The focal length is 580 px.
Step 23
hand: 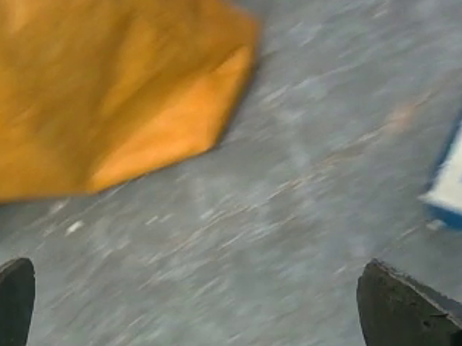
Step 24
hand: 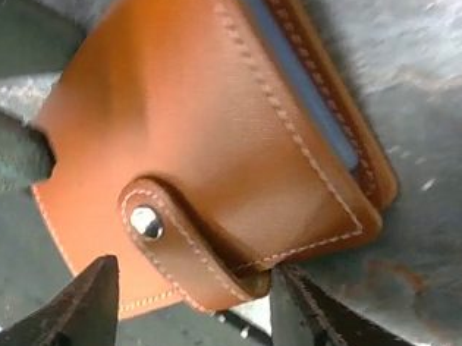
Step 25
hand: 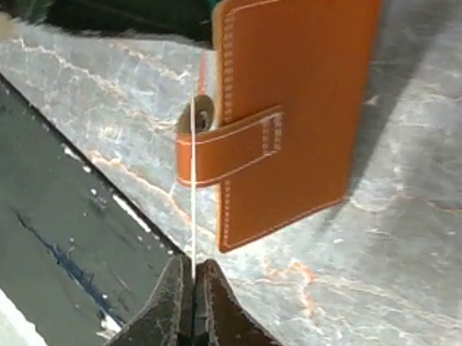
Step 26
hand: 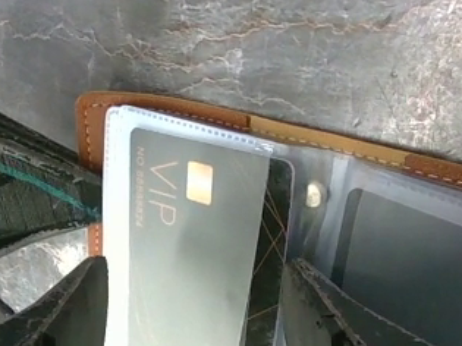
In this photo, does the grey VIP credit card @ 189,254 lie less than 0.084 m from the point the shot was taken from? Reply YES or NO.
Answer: NO.
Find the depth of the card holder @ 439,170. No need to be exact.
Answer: 0.13 m.
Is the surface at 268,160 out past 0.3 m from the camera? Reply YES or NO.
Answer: NO.
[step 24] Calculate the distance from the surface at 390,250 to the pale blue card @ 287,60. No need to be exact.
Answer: 0.05 m.
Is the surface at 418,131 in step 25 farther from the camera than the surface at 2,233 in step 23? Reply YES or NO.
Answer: NO.
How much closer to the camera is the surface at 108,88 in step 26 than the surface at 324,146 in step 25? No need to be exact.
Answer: 0.05 m.
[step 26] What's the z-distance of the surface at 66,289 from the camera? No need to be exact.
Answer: 0.12 m.
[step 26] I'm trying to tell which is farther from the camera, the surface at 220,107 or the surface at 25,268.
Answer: The surface at 25,268.
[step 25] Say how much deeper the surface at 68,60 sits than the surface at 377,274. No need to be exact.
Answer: 0.08 m.
